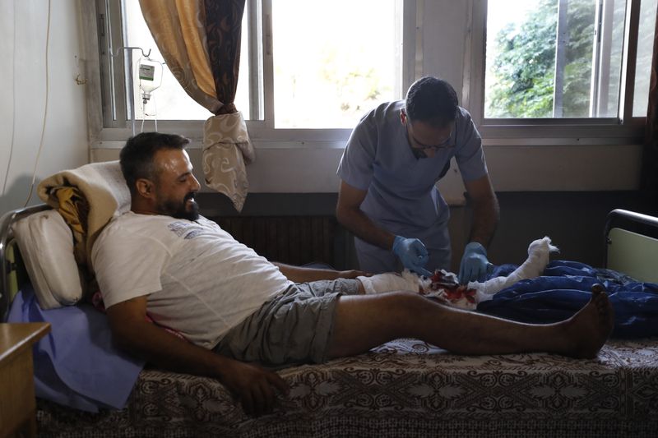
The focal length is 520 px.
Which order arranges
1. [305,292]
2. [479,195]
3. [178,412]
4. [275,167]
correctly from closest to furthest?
[178,412], [305,292], [479,195], [275,167]

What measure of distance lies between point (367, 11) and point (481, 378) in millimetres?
2003

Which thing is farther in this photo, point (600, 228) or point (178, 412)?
point (600, 228)

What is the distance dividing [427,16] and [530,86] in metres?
0.67

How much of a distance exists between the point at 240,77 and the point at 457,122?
1.21 metres

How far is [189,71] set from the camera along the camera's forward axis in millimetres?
2426

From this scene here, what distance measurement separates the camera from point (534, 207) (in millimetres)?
2879

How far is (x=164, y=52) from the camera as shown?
2.41 meters

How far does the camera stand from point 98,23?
2.57 metres

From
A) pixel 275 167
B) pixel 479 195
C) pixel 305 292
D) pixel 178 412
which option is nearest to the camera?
pixel 178 412

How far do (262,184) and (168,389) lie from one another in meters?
1.41

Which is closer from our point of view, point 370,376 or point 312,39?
point 370,376

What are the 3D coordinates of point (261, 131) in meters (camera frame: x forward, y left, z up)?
(2.66, 0.35, 0.45)

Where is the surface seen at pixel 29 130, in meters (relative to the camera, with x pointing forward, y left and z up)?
(1.89, 1.09, 0.32)

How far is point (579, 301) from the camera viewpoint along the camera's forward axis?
1549 mm

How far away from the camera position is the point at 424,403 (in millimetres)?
1340

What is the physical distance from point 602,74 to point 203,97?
2.06m

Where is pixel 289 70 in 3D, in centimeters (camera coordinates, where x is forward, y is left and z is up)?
(269, 21, 77)

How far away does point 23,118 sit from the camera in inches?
72.8

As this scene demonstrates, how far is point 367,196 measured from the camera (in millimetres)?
2240

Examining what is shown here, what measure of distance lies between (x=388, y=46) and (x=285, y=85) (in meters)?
0.57

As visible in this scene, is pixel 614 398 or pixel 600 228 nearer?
pixel 614 398

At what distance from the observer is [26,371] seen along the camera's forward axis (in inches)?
42.6
